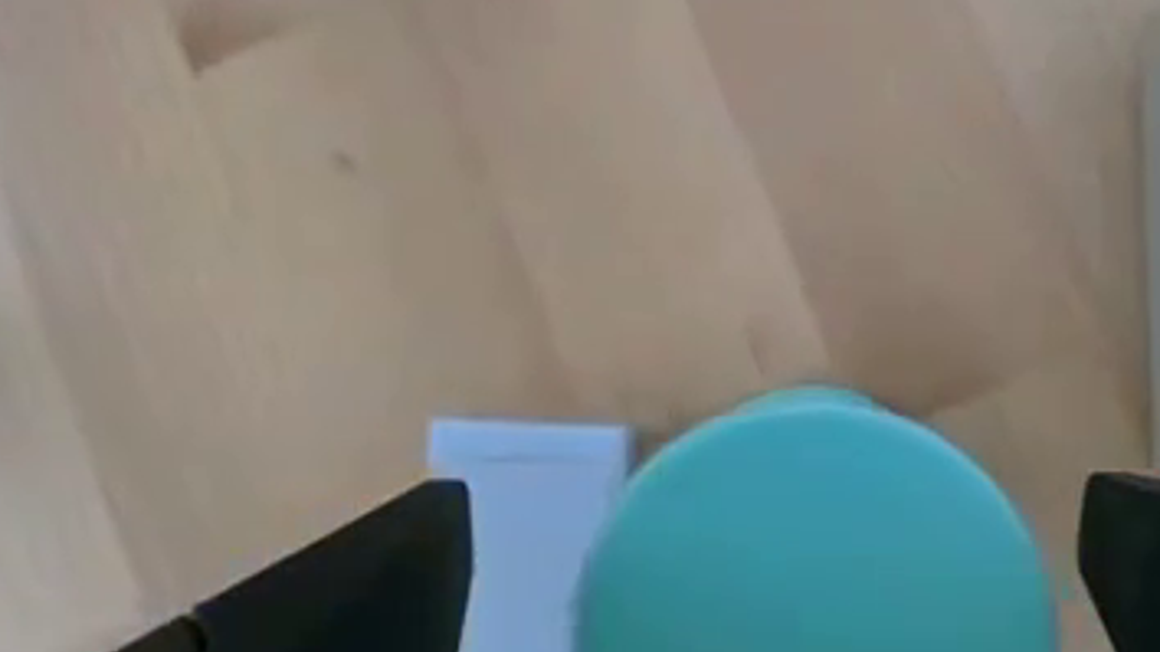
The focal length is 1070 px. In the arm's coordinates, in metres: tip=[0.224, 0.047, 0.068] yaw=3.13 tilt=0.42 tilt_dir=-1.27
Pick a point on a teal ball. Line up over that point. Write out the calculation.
Teal ball: at (814, 650)
Going straight down, the gripper lands at: (814, 473)
Error right in the image: about 0.003 m
Error up in the image: about -0.009 m
Image right, in the arm's axes = (cos(yaw), sin(yaw)) = (cos(3.13), sin(3.13)) = (-1.000, 0.012)
Image up, in the arm's axes = (-sin(yaw), cos(yaw)) = (-0.012, -1.000)
Move = error right * image right + error up * image up = 0.003 * (-1.000, 0.012) + (-0.009) * (-0.012, -1.000) = (-0.003, 0.009) m
New position = tip + move = (0.224, 0.047) + (-0.003, 0.009) = (0.221, 0.056) m
Distance to move = sqrt((-0.003)^2 + 0.009^2) = 0.009 m
Already lined up (within 0.02 m)? 0.009 < 0.02, so yes
